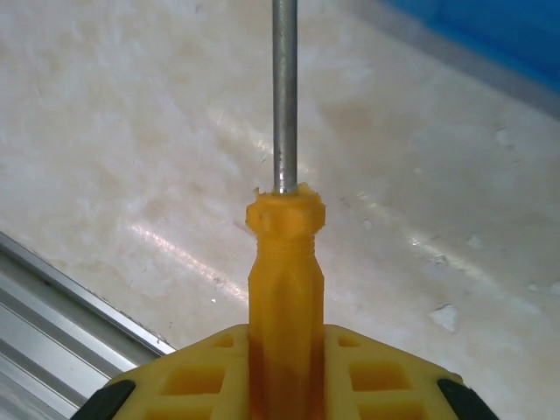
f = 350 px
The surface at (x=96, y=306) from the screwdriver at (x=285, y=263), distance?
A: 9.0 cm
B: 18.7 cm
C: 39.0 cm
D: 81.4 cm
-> B
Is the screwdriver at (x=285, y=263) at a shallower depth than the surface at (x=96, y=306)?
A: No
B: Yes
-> B
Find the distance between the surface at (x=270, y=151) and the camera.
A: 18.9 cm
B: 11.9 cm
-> A
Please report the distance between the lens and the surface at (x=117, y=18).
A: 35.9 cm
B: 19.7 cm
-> B
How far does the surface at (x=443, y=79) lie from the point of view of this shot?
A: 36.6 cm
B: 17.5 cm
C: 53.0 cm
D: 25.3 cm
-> B
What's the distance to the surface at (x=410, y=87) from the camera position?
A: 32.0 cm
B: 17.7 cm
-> B
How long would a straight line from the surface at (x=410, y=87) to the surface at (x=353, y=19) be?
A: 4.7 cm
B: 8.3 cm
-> A
